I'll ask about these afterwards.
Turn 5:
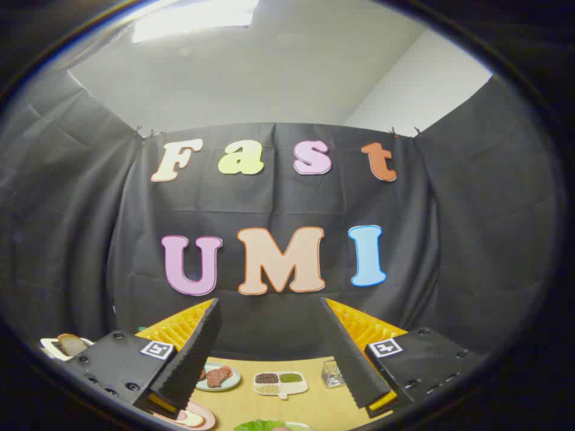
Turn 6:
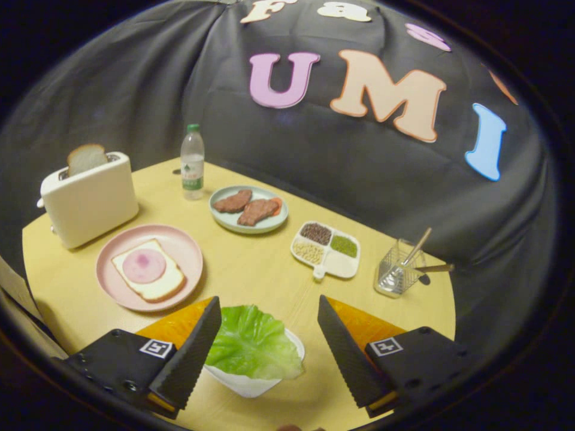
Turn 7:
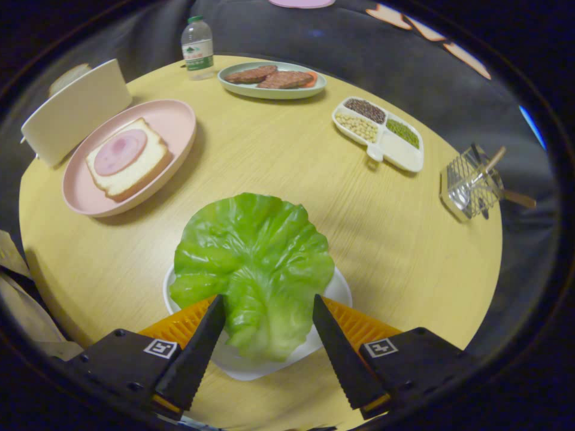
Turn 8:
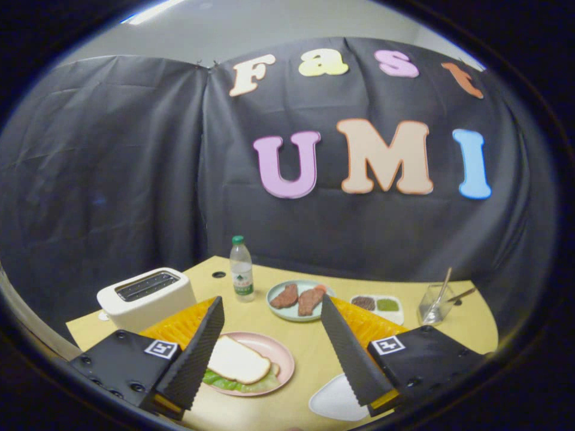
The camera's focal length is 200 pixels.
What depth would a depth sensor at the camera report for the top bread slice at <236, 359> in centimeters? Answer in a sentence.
In camera coordinates, the top bread slice at <236, 359> has a depth of 25.8 centimetres.
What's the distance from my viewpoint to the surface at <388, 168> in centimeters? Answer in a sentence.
The surface at <388, 168> appears at a camera distance of 59.4 centimetres.
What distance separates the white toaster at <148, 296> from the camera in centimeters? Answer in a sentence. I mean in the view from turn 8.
Looking through the camera, the white toaster at <148, 296> is about 26.4 centimetres away.
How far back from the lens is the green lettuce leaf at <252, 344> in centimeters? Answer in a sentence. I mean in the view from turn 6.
The green lettuce leaf at <252, 344> appears at a camera distance of 19.5 centimetres.
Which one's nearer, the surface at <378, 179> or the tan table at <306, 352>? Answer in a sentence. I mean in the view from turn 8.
Of the surface at <378, 179> and the tan table at <306, 352>, the shallower in depth is the tan table at <306, 352>.
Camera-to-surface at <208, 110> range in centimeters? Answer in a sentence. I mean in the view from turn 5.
The surface at <208, 110> appears at a camera distance of 204.0 centimetres.
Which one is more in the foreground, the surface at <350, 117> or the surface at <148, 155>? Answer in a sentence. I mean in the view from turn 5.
Of the surface at <350, 117> and the surface at <148, 155>, the one in front from the camera's view is the surface at <148, 155>.
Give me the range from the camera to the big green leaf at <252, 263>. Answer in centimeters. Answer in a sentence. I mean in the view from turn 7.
The big green leaf at <252, 263> sits 13.6 centimetres from the camera.
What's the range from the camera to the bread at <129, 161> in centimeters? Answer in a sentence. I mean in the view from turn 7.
The depth of the bread at <129, 161> is 15.4 centimetres.
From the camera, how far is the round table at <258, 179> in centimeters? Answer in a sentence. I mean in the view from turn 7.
The distance between the lens and the round table at <258, 179> is 19.9 centimetres.
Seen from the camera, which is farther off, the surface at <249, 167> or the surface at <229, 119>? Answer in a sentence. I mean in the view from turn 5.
As for the surface at <249, 167> and the surface at <229, 119>, the farther away is the surface at <229, 119>.
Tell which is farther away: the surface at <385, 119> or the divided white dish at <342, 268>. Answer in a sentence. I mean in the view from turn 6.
Between the surface at <385, 119> and the divided white dish at <342, 268>, the object deeper in the scene is the surface at <385, 119>.
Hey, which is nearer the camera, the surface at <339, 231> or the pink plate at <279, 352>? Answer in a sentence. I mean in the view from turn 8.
Between the pink plate at <279, 352> and the surface at <339, 231>, the nearer to the camera turns out to be the pink plate at <279, 352>.
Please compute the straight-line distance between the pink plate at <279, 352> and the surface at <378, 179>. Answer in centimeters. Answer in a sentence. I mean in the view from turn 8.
The distance separating the pink plate at <279, 352> and the surface at <378, 179> is roughly 64.4 centimetres.
